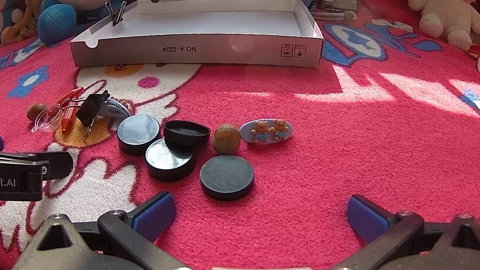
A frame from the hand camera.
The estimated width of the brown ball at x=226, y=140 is 1.9 cm.
